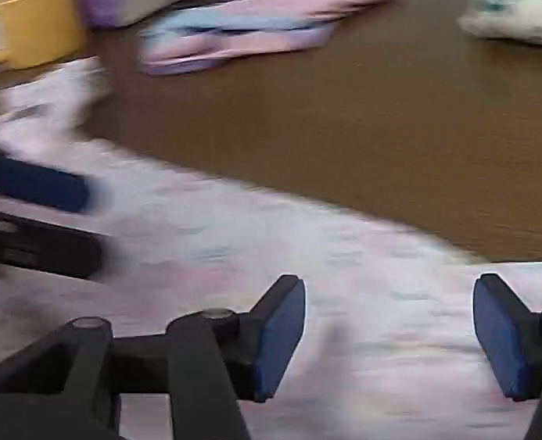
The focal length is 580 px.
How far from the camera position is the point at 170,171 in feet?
0.956

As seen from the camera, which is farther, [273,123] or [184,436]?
[273,123]

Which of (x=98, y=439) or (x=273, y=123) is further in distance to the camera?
(x=273, y=123)

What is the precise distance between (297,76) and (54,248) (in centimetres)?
21.4

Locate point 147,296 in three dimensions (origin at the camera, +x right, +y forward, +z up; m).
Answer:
(-0.049, 0.223, -0.030)

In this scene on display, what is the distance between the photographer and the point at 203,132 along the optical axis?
0.320 meters

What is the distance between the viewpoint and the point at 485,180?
25.6cm

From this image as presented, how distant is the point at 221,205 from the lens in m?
0.260

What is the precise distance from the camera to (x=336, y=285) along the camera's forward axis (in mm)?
210

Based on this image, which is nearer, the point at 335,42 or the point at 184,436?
the point at 184,436

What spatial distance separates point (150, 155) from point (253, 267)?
0.374ft

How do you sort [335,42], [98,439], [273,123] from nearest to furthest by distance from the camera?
[98,439], [273,123], [335,42]

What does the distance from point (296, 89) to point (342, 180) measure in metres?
0.097

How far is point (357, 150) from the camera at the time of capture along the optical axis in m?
0.288

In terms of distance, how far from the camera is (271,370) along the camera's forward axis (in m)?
0.106

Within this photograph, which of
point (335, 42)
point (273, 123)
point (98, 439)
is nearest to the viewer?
point (98, 439)

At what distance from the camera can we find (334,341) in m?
0.190

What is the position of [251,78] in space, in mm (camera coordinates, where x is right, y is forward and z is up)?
(-14, 363, 89)

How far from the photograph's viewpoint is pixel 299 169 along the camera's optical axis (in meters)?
0.282

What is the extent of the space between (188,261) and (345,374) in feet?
0.281

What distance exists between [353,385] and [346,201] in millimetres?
103

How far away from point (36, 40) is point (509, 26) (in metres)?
0.449

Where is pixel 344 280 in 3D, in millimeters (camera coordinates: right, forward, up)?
(26, 212, -22)
